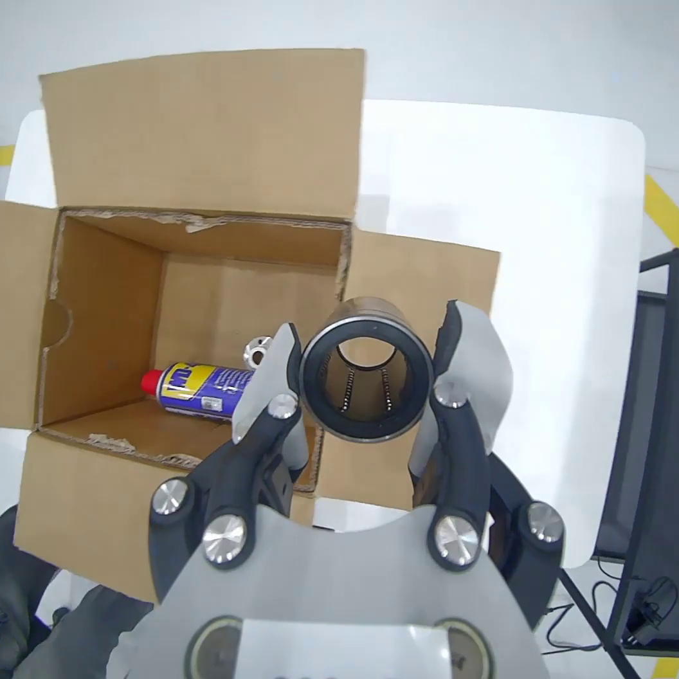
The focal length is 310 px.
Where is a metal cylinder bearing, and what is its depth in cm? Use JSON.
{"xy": [368, 377], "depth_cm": 14.0}
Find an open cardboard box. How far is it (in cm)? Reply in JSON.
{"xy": [200, 134], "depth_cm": 24.5}
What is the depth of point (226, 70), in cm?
22.7
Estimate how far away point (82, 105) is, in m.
0.253
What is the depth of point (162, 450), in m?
0.294
